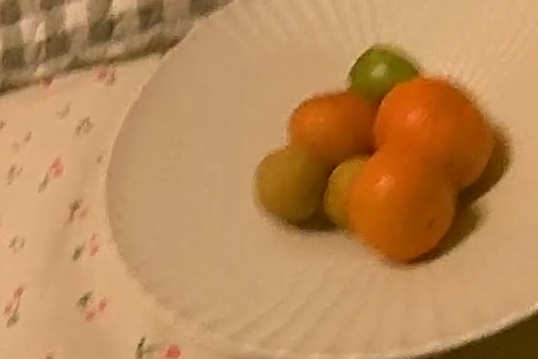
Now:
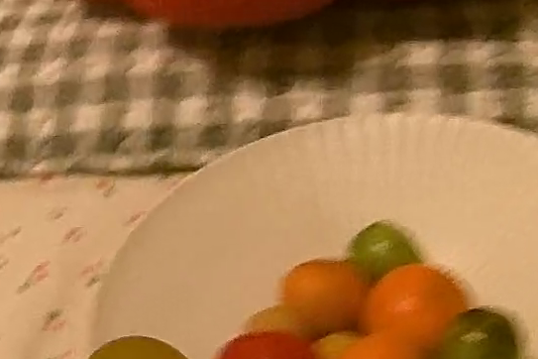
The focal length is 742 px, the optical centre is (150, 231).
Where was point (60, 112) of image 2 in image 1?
[49, 14]
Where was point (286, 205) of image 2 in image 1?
[281, 51]
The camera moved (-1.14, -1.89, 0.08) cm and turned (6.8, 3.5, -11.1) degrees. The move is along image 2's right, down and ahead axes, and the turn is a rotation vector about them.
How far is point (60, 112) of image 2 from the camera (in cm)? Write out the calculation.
In image 1: (49, 14)
Lens distortion: too large to triangulate
Estimated depth ≈ 42.7 cm
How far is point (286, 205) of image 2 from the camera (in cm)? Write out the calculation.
In image 1: (281, 51)
Lens distortion: too large to triangulate
Estimated depth ≈ 32.2 cm
